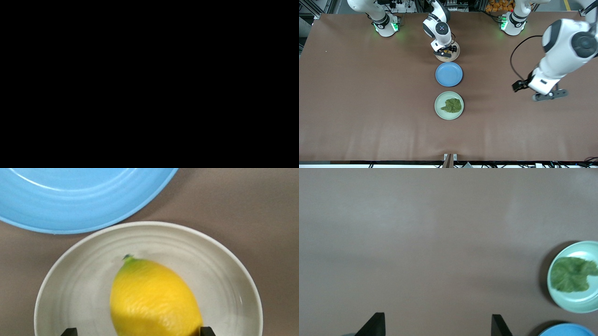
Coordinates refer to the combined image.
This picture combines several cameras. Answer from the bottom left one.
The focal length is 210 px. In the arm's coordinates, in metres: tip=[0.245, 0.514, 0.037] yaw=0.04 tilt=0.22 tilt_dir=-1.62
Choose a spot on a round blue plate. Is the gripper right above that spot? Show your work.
Round blue plate: at (82, 172)
Going straight down, the gripper lands at: (139, 330)
Error right in the picture ≈ -0.042 m
Error up in the picture ≈ 0.118 m
Picture right, in the arm's axes = (cos(yaw), sin(yaw)) = (cos(0.04), sin(0.04)) = (0.999, 0.040)
Picture up, in the arm's axes = (-sin(yaw), cos(yaw)) = (-0.040, 0.999)
Move = error right * picture right + error up * picture up = -0.042 * (0.999, 0.040) + 0.118 * (-0.040, 0.999) = (-0.047, 0.116) m
New position = tip + move = (0.245, 0.514) + (-0.047, 0.116) = (0.198, 0.630) m
Distance to move = sqrt((-0.047)^2 + 0.116^2) = 0.125 m
Lined up (within 0.02 m)? 0.125 >= 0.02, so no
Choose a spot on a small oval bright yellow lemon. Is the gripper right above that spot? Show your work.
Small oval bright yellow lemon: at (155, 312)
Going straight down, the gripper lands at: (139, 330)
Error right in the picture ≈ 0.012 m
Error up in the picture ≈ 0.028 m
Picture right, in the arm's axes = (cos(yaw), sin(yaw)) = (cos(0.04), sin(0.04)) = (0.999, 0.040)
Picture up, in the arm's axes = (-sin(yaw), cos(yaw)) = (-0.040, 0.999)
Move = error right * picture right + error up * picture up = 0.012 * (0.999, 0.040) + 0.028 * (-0.040, 0.999) = (0.011, 0.028) m
New position = tip + move = (0.245, 0.514) + (0.011, 0.028) = (0.256, 0.542) m
Distance to move = sqrt(0.011^2 + 0.028^2) = 0.030 m
Lined up (within 0.02 m)? 0.030 >= 0.02, so no
